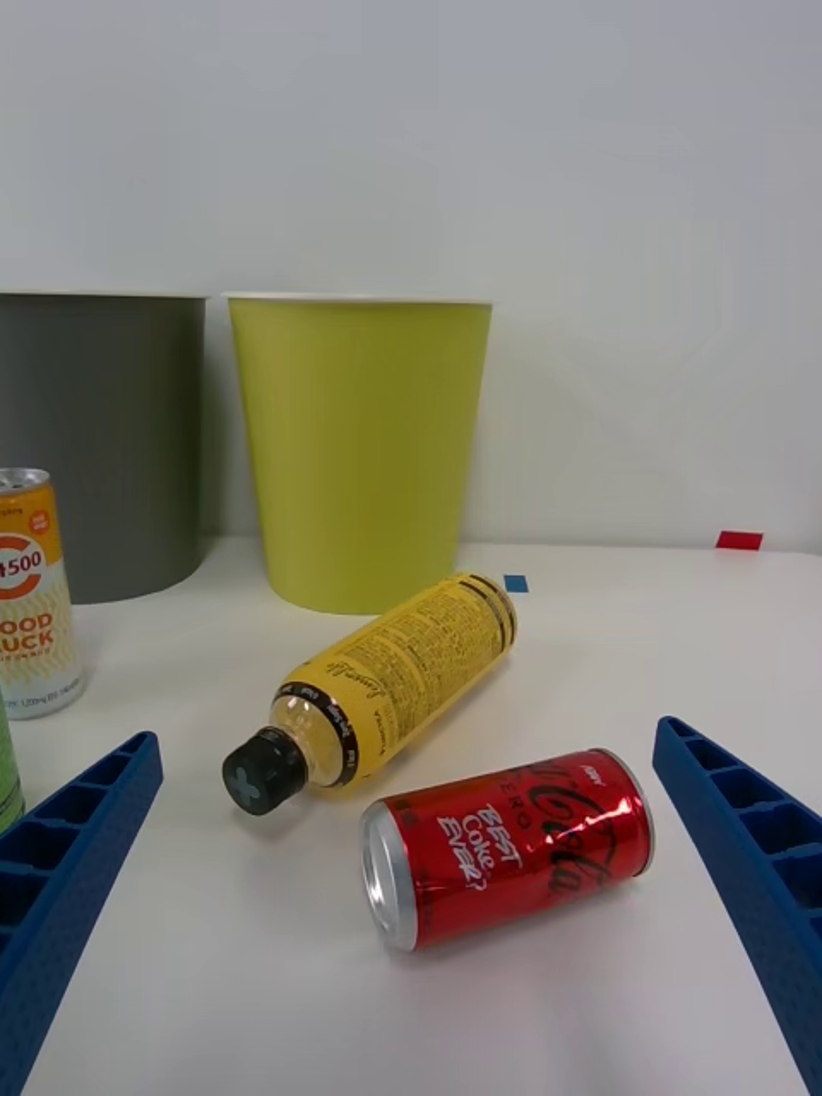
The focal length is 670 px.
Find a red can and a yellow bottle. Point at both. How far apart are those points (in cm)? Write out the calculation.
Red can: at (509, 846), depth ≈ 24.0 cm
Yellow bottle: at (391, 680), depth ≈ 32.3 cm
Gap in the image plane ≈ 6.3 cm
Depth gap = 32.3 − 24.0 = 8.3 cm
Straight-line distance = √(gap in the image plane² + depth gap²) = √(6.3² + 8.3²) = 10.4 cm
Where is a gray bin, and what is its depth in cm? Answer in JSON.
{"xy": [95, 446], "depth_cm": 47.7}
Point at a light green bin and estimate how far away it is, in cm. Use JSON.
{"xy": [360, 452], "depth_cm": 46.4}
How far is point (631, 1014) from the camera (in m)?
0.23
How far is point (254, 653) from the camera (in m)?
0.46
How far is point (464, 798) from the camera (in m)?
0.25
